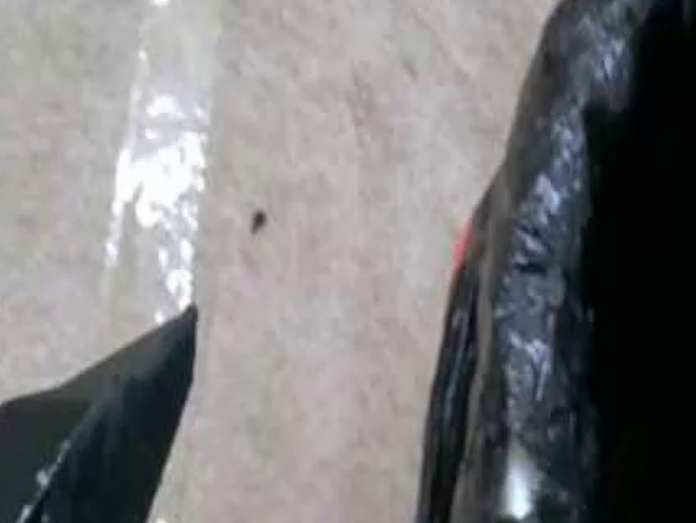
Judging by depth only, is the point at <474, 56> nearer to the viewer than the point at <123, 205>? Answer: No.
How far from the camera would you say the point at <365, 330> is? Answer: 41.2 cm.
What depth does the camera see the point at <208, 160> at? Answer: 43.9 cm.
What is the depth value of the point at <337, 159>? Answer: 45.5 cm.
